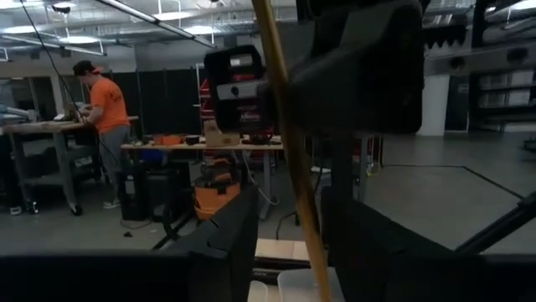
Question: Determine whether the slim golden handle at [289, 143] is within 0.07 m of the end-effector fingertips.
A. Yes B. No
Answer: A. Yes

